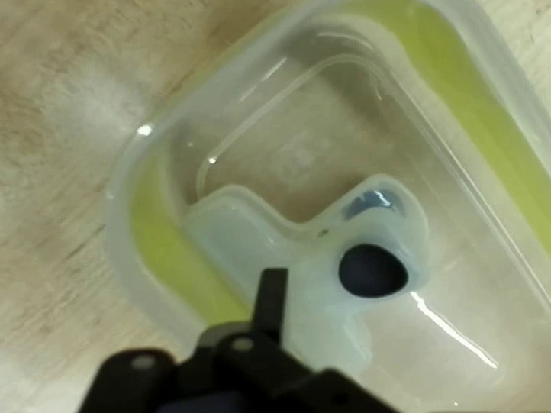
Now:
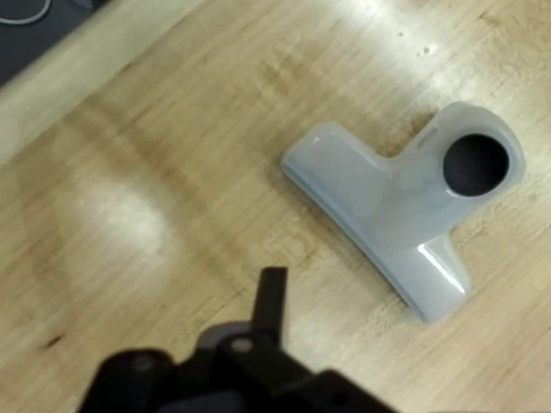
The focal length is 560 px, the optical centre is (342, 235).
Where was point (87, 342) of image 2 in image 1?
out of view
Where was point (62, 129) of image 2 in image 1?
out of view
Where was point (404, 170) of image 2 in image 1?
moved
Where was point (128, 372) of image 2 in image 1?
on the gripper
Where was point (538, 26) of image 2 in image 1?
[15, 131]
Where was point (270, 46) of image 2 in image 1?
out of view
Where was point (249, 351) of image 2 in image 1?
on the gripper
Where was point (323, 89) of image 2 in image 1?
out of view
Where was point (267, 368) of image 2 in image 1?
on the gripper
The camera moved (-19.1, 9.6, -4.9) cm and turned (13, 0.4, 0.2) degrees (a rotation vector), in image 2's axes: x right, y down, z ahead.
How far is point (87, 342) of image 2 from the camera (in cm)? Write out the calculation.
Match in image 1: out of view, so can't triangulate
Depth by eye ≈ 20.9 cm
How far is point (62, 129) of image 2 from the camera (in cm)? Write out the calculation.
Match in image 1: out of view, so can't triangulate
Depth by eye ≈ 20.0 cm
